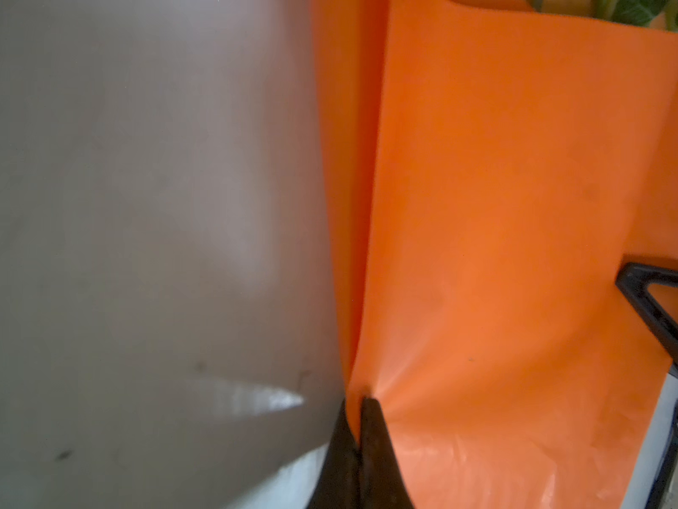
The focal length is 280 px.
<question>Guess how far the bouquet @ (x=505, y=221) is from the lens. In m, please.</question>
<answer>0.101</answer>
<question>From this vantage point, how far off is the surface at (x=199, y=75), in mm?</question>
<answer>62</answer>
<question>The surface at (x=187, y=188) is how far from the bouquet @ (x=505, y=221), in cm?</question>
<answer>10.2</answer>
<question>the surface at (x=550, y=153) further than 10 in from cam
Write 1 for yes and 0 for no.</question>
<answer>0</answer>
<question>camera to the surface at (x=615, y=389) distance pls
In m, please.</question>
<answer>0.169</answer>
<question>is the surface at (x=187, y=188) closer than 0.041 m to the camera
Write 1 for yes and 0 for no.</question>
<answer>0</answer>
